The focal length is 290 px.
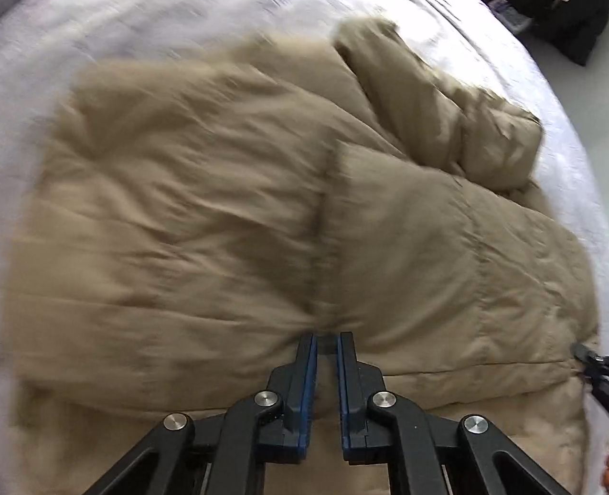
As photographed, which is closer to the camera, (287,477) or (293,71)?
(287,477)

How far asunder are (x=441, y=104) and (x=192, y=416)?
25.0 cm

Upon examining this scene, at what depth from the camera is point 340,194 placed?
0.134m

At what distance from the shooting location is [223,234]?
0.120 metres

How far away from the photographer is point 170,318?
10.3 centimetres

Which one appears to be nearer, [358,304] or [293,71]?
[358,304]

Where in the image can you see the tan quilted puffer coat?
[240, 207]

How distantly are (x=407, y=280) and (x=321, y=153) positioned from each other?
7.4 centimetres

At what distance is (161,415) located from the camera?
0.095 m

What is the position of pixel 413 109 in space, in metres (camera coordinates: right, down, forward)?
(0.075, -0.100, 0.184)

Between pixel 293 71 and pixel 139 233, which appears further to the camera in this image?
pixel 293 71

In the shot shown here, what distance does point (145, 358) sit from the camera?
3.71 inches

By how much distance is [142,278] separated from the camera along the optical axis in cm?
10.2

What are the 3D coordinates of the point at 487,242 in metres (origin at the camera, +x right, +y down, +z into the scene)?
(0.115, -0.005, 0.160)

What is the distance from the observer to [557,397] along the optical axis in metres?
0.173

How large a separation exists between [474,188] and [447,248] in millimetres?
65

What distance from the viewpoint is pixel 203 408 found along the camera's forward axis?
0.101 metres

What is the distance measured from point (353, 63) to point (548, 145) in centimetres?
52.6
